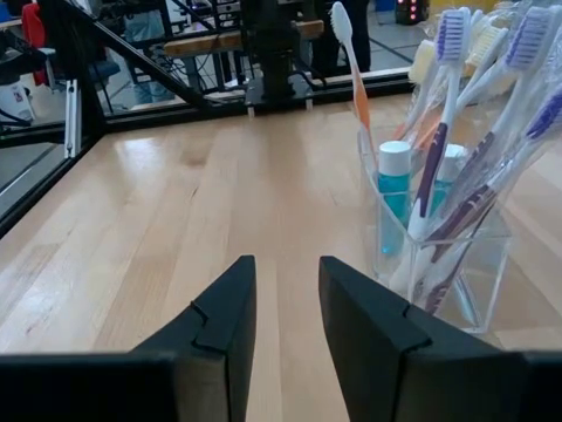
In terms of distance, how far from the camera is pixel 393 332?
0.215 ft

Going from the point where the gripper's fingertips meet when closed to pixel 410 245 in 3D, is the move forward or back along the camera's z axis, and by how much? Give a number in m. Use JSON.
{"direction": "forward", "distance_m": 0.147}

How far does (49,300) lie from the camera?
1.068 ft

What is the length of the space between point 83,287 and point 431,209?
11.75 inches

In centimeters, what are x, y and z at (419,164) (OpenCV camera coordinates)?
(10.0, -3.4, 28.2)

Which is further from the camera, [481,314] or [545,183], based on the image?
[545,183]

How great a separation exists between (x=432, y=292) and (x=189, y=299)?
185 millimetres

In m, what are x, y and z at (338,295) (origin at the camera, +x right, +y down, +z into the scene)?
(0.013, 0.019, 0.087)

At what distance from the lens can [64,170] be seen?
1.949ft

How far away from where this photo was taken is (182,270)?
1.128 feet

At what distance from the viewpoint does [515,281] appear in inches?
11.55

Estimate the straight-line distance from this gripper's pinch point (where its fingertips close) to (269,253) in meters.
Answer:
0.24

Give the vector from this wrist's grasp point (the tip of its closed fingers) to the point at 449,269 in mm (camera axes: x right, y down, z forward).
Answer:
(98, 17, 127)

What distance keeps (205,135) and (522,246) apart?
1.583ft

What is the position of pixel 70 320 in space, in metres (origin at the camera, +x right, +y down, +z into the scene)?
(-0.174, 0.091, 0.302)

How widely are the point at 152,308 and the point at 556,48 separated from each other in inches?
12.13

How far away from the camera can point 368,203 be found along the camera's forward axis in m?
0.41

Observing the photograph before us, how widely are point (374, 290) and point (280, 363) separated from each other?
0.19 m

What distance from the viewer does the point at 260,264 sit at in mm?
340

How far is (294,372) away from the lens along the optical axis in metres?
0.25

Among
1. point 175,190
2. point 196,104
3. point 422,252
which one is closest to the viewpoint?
point 422,252

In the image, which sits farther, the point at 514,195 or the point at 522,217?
the point at 514,195

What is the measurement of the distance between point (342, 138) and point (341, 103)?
0.17 m

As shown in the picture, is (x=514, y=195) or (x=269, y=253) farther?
(x=514, y=195)

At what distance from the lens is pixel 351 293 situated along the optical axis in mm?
81

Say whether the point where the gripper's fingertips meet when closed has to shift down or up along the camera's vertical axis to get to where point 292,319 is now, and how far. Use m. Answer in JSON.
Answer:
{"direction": "down", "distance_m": 0.062}

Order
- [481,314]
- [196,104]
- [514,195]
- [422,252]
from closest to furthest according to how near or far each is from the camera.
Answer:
[422,252] → [481,314] → [514,195] → [196,104]
